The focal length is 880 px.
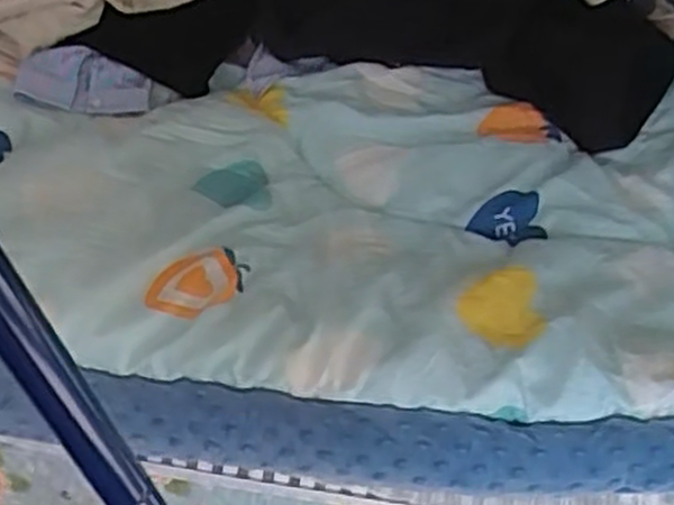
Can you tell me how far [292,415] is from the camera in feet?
2.385

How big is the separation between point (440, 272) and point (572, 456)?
0.197m

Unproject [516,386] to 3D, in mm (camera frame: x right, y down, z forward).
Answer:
(145, 109, 726)

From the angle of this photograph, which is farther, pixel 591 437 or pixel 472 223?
pixel 472 223

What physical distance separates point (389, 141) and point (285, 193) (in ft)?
0.434

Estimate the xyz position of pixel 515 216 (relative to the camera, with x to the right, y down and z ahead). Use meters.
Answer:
(0.172, -0.035, 0.865)

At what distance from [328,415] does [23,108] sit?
1.506 feet

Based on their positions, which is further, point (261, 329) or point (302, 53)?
point (302, 53)

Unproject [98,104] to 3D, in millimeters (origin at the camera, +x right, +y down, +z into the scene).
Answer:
(-253, -156, 922)

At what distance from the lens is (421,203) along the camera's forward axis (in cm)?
88.5

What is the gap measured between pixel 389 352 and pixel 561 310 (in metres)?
0.158

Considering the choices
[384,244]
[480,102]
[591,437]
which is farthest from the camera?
[480,102]

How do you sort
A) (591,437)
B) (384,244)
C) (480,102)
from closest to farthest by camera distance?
(591,437) → (384,244) → (480,102)

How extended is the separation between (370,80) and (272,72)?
0.109 meters

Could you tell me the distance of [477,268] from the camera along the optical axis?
812 millimetres

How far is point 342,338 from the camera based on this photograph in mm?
746

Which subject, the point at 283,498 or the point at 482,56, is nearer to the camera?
the point at 283,498

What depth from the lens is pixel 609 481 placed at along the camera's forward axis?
714mm

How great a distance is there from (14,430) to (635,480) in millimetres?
508

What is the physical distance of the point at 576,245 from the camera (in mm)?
840

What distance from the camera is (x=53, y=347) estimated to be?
31.5cm

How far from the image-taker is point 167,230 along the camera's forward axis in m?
0.784

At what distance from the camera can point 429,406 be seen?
0.726m
